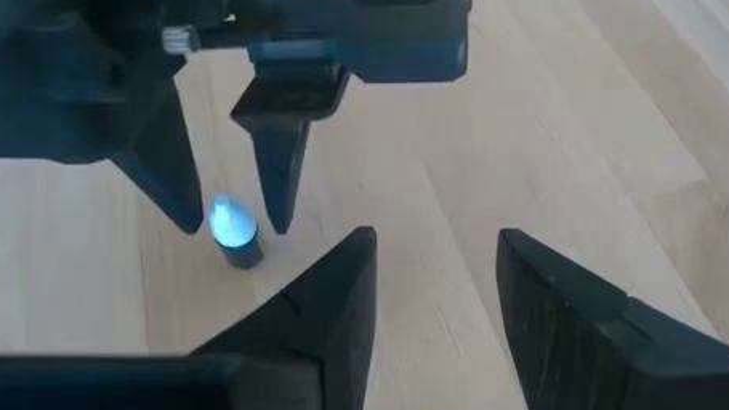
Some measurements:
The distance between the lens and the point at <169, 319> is 231 millimeters.
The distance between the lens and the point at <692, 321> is 225 millimeters.
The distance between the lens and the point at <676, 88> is 290 millimeters.
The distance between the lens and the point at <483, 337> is 224 millimeters.
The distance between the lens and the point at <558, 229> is 248 millimeters.
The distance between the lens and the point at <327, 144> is 273 millimeters.
